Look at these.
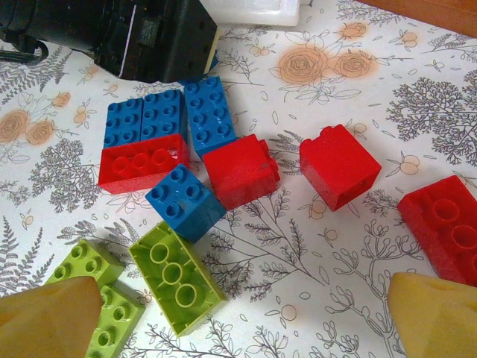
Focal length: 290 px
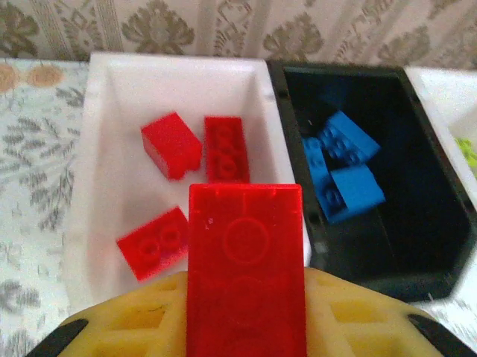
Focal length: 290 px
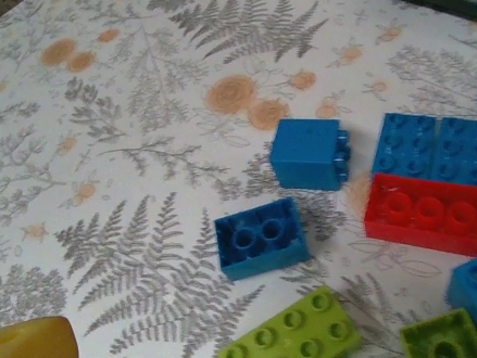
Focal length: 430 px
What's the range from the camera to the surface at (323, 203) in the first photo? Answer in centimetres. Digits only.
19.6
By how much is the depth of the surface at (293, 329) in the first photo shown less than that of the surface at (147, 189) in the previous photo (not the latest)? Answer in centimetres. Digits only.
6.3
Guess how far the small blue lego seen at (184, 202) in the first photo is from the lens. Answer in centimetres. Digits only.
17.5
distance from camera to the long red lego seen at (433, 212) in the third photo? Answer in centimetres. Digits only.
21.3
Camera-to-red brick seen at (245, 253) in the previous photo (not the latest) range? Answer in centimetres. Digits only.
7.9
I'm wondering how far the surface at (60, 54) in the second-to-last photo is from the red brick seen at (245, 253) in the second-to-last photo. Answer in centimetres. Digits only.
31.7
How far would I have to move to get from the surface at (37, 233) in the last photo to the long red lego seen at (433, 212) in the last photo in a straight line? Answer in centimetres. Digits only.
26.6
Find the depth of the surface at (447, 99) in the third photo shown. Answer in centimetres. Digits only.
26.8
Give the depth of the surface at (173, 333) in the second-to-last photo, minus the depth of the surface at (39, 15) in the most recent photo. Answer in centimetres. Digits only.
-43.6
